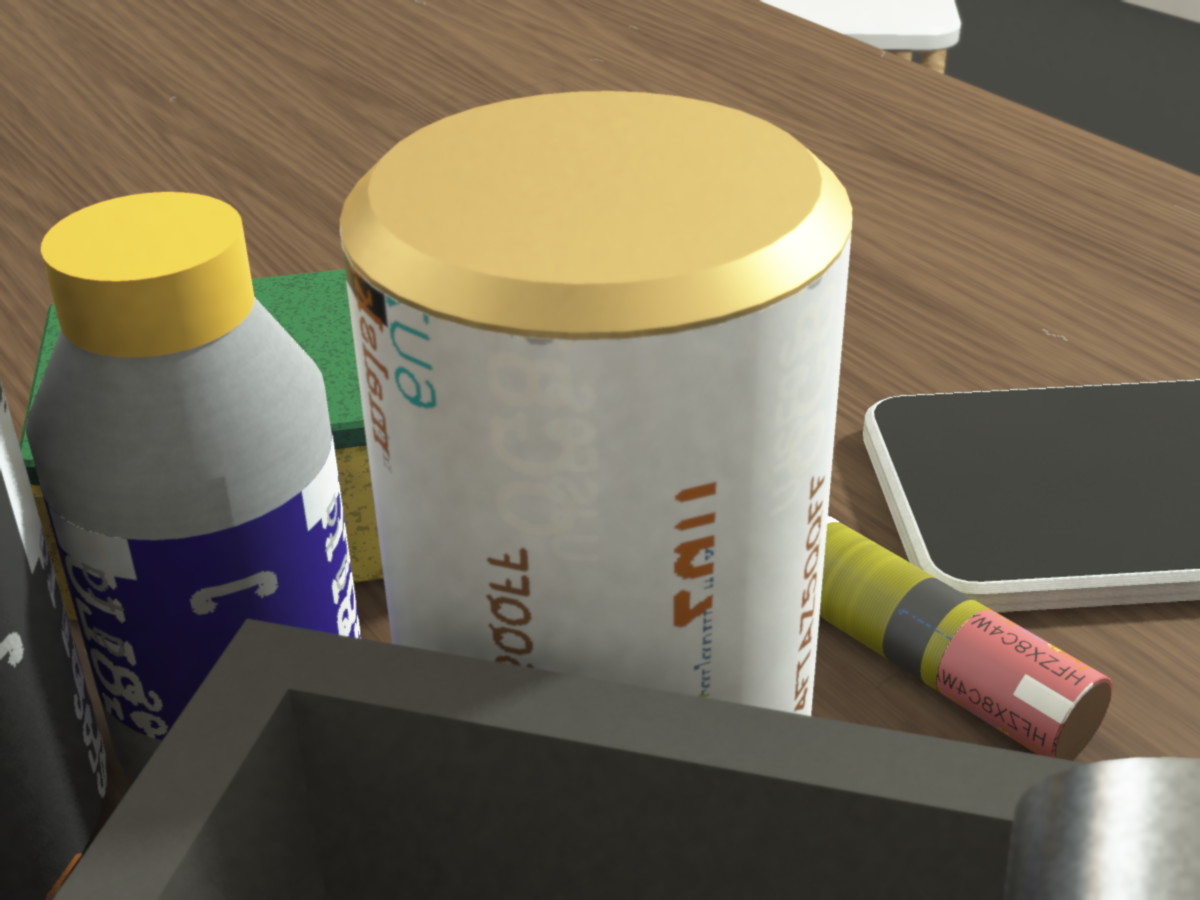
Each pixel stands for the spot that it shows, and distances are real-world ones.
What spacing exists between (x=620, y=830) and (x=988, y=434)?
0.190 meters

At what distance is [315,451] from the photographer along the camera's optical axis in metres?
0.250

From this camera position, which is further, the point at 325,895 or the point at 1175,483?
the point at 1175,483

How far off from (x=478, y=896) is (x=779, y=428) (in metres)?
0.073

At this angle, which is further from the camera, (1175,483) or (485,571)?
(1175,483)

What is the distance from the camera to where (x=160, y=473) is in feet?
0.761

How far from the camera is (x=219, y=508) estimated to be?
9.34 inches

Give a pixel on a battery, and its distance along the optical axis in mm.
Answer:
[961, 647], 278 mm

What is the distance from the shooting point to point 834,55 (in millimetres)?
571

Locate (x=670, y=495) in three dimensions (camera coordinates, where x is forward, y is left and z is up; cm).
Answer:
(18.6, -0.9, -0.6)

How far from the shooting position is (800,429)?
0.636 ft

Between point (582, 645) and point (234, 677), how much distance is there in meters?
0.044

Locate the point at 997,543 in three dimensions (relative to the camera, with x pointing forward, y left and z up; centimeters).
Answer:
(31.5, -8.2, -1.9)

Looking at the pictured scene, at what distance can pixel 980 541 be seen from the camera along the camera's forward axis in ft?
1.037

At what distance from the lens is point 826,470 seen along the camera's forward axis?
20.8 cm

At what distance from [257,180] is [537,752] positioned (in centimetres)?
34.5

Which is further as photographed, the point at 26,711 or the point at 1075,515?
the point at 1075,515

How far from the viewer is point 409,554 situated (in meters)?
0.205
